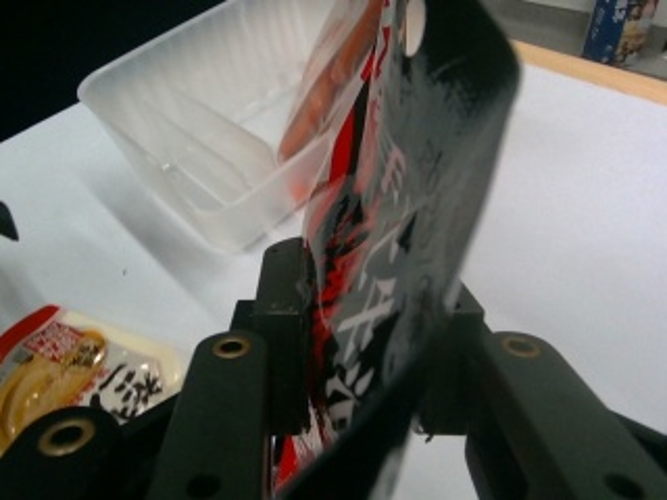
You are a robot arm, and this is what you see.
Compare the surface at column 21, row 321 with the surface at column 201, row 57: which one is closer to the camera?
surface at column 21, row 321
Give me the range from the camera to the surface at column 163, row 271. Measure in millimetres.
304
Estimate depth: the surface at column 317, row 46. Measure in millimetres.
382
